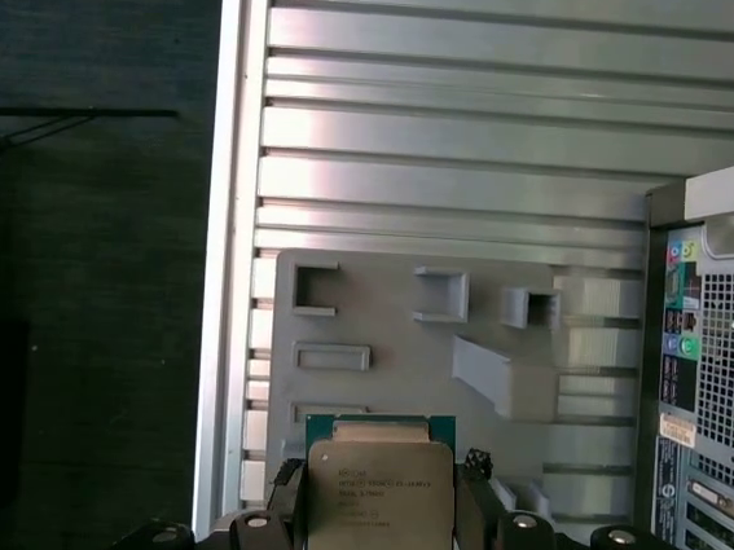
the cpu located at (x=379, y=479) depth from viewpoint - 152 mm.
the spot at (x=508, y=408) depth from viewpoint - 265 mm.
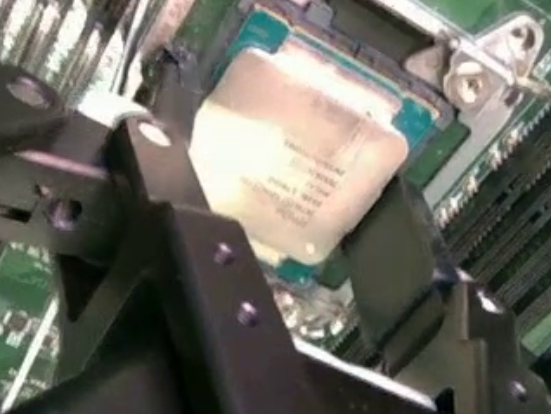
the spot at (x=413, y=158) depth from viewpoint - 153 mm.
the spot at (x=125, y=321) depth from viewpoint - 93 mm.
